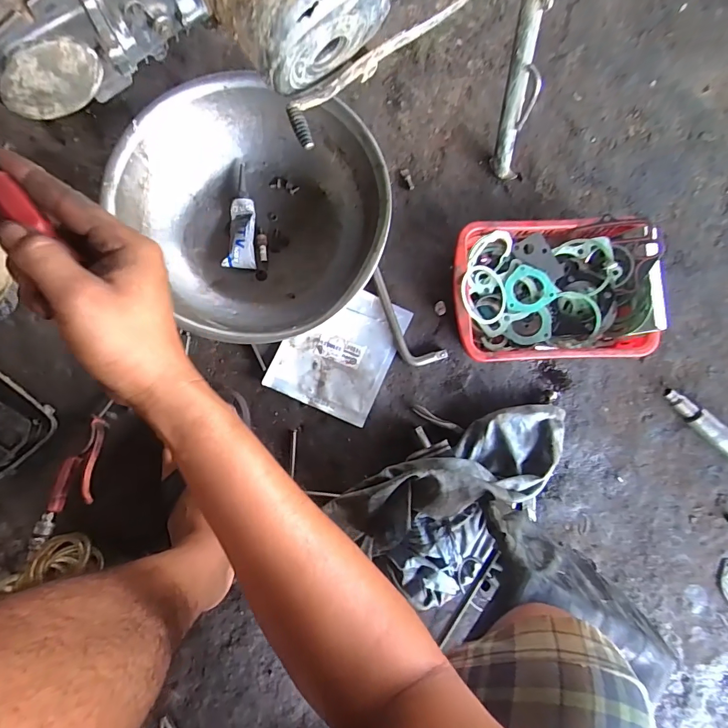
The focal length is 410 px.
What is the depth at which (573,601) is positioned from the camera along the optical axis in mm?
402

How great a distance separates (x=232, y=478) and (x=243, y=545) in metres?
0.047

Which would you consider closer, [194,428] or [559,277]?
[194,428]

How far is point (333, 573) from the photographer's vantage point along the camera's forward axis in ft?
0.913

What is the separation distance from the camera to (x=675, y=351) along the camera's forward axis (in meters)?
0.619

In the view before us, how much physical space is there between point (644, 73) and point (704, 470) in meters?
0.636

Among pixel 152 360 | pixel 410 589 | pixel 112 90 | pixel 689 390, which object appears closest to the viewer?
pixel 152 360

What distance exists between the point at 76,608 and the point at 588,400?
631 millimetres

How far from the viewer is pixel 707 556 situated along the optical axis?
0.584 meters

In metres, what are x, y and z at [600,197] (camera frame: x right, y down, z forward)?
(0.371, -0.262, 0.651)

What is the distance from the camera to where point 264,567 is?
275 mm

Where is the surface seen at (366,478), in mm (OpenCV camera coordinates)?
(4, 159, 574)

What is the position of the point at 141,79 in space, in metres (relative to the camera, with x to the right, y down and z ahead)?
(-0.362, -0.462, 0.673)

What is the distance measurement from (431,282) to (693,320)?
0.416 metres

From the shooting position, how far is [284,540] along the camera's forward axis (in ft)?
0.895

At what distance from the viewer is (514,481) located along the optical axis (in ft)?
1.783

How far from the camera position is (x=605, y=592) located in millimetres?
451

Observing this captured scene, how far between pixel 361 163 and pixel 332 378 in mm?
309

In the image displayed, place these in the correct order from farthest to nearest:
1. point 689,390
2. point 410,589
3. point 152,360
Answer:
point 689,390 → point 410,589 → point 152,360

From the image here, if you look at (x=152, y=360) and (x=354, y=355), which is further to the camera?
(x=354, y=355)

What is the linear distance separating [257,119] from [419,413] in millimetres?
497

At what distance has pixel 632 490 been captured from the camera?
1.954ft

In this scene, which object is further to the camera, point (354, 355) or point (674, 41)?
point (674, 41)
